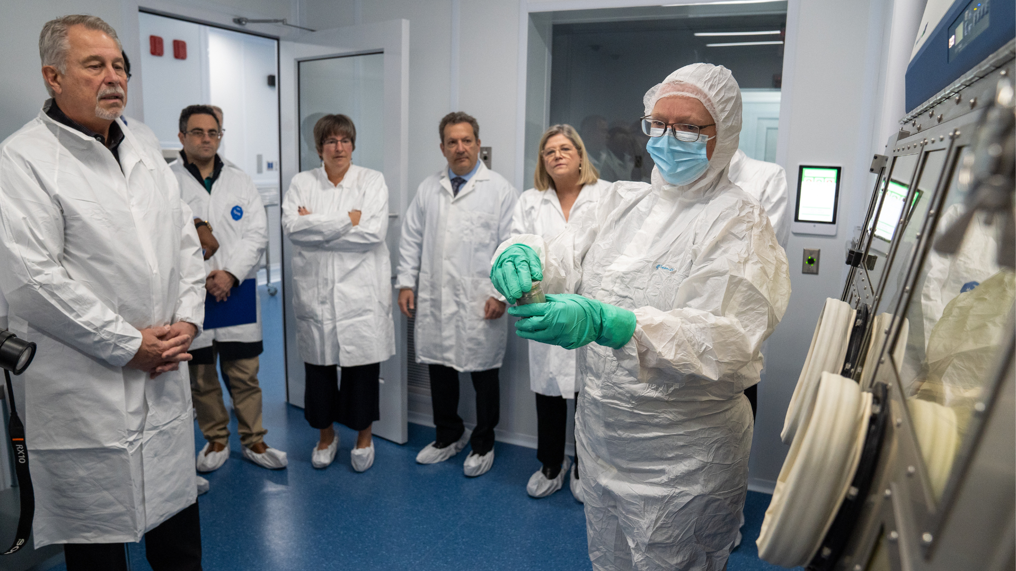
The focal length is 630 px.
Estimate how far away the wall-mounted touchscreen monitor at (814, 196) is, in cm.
235.5
